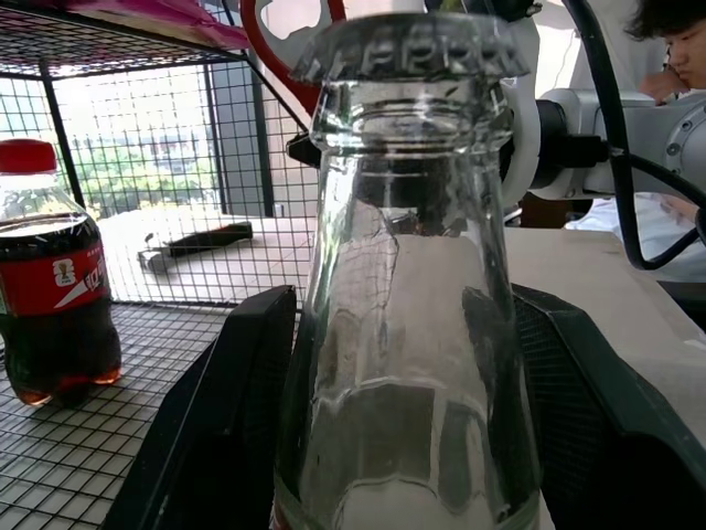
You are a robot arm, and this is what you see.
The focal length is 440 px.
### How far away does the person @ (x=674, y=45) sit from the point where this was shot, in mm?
882

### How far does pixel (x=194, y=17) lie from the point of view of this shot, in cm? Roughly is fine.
23

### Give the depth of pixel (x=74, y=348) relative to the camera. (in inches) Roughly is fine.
11

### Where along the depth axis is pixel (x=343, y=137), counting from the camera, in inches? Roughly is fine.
3

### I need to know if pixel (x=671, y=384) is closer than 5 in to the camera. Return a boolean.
false

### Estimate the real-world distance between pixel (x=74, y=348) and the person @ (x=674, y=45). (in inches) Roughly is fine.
45

